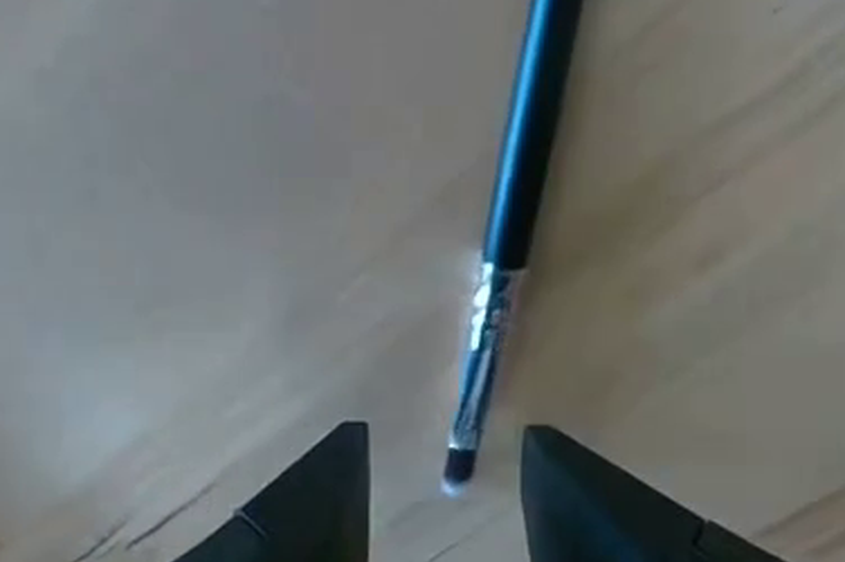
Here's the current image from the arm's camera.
[request] What left-right shift would put the TCP in line with the dark-handled brush seen at (533, 106)? Answer in millimeters.
[reply] right 8 mm
[request] i need the depth for the dark-handled brush seen at (533, 106)
Answer in millimeters.
[reply] 94 mm
[request] Say whether I should move up or down, in my camera's view, to point at the dark-handled brush seen at (533, 106).
[reply] up
